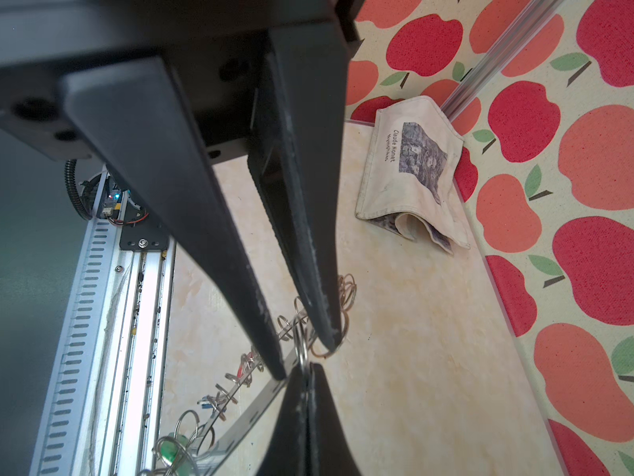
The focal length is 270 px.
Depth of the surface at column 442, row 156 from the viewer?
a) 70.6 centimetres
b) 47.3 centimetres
a) 70.6 centimetres
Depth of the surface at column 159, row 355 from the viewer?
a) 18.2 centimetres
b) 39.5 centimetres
b) 39.5 centimetres
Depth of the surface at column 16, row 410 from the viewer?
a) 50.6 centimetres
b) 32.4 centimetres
b) 32.4 centimetres
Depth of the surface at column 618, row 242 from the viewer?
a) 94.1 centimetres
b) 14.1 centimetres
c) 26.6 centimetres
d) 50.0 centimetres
d) 50.0 centimetres
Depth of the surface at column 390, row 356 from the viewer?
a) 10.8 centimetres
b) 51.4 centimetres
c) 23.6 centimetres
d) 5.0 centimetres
b) 51.4 centimetres
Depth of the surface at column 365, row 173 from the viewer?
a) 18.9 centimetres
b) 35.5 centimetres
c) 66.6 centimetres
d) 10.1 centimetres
c) 66.6 centimetres
